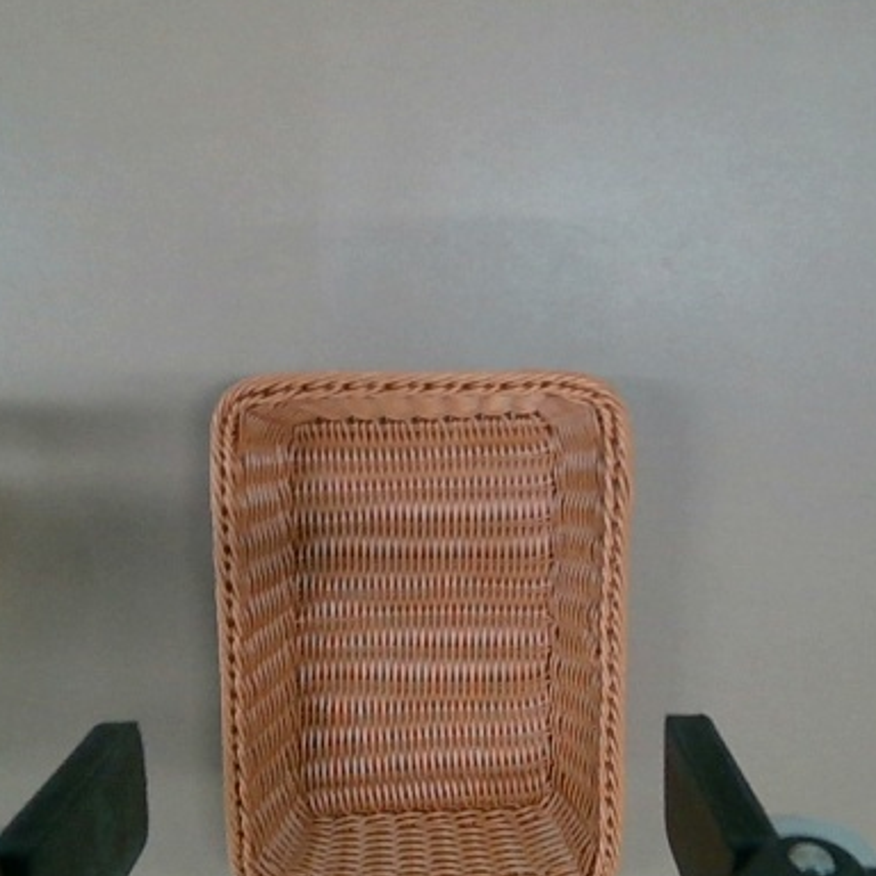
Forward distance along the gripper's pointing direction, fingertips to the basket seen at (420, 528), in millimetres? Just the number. 403
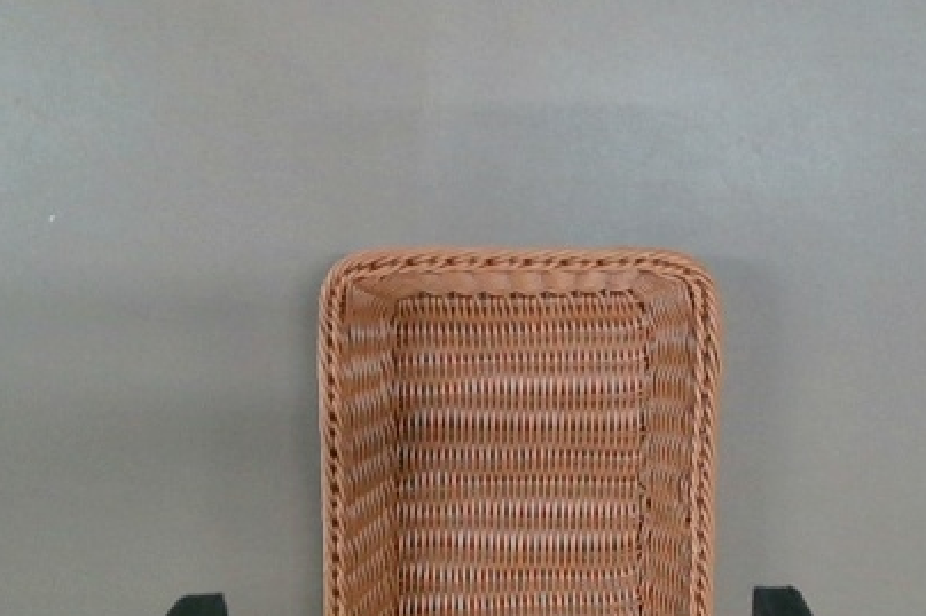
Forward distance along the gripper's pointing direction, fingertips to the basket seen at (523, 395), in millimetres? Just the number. 428
